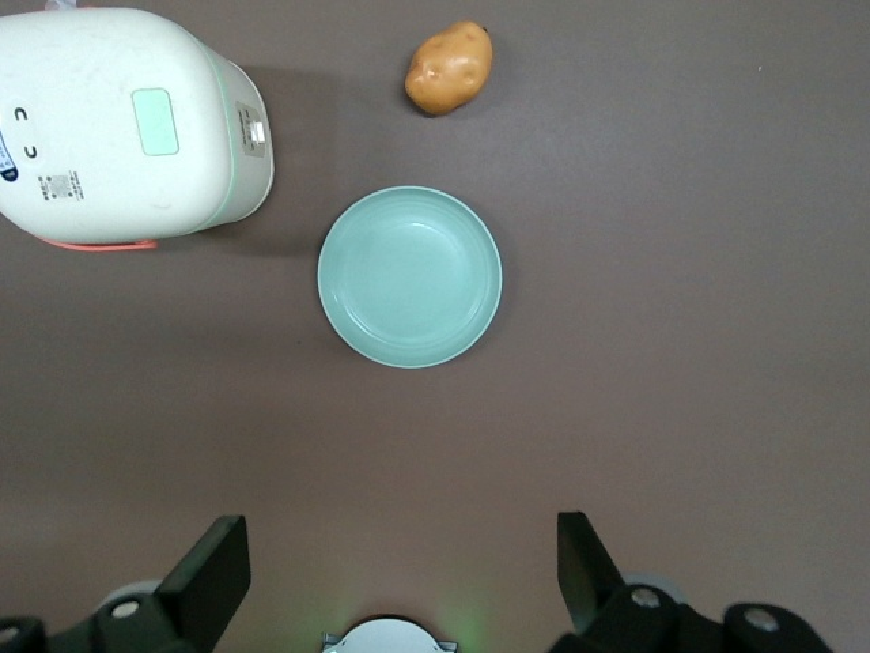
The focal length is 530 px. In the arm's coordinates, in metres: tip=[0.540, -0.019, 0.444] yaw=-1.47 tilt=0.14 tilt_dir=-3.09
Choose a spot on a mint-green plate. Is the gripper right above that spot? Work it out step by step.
Mint-green plate: pixel (409, 271)
Going straight down, the gripper lands at: (435, 271)
Error right in the image ≈ -0.028 m
Error up in the image ≈ 0.001 m
Image right, in the arm's axes = (cos(yaw), sin(yaw)) = (cos(-1.47), sin(-1.47)) = (0.101, -0.995)
Image up, in the arm's axes = (-sin(yaw), cos(yaw)) = (0.995, 0.101)
Move = error right × image right + error up × image up = -0.028 × (0.101, -0.995) + 0.001 × (0.995, 0.101) = (-0.002, 0.028) m
Target = tip + move = (0.540, -0.019) + (-0.002, 0.028) = (0.538, 0.009) m
Length of the move = √((-0.002)² + 0.028²) = 0.028 m
Lined up (within 0.02 m)? 0.028 ≥ 0.02, so no
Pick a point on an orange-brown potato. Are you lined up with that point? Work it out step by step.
Orange-brown potato: pixel (451, 64)
Going straight down, the gripper lands at: (435, 271)
Error right in the image ≈ 0.021 m
Error up in the image ≈ 0.200 m
Image right, in the arm's axes = (cos(yaw), sin(yaw)) = (cos(-1.47), sin(-1.47)) = (0.101, -0.995)
Image up, in the arm's axes = (-sin(yaw), cos(yaw)) = (0.995, 0.101)
Move = error right × image right + error up × image up = 0.021 × (0.101, -0.995) + 0.200 × (0.995, 0.101) = (0.201, -0.001) m
Target = tip + move = (0.540, -0.019) + (0.201, -0.001) = (0.741, -0.020) m
Length of the move = √(0.201² + (-0.001)²) = 0.201 m
Lined up (within 0.02 m)? 0.201 ≥ 0.02, so no
